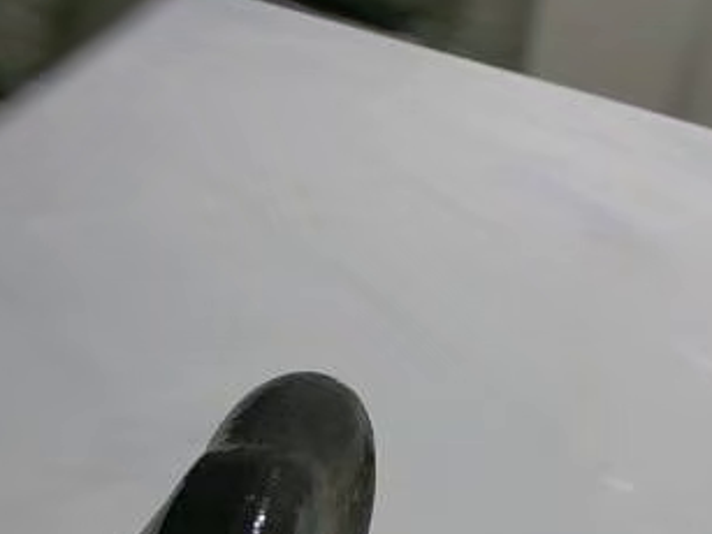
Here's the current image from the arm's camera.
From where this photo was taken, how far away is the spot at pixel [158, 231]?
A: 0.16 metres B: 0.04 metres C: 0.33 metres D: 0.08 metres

C

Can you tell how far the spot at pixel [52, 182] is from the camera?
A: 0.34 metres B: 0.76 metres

A

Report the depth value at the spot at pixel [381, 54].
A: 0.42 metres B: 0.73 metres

B

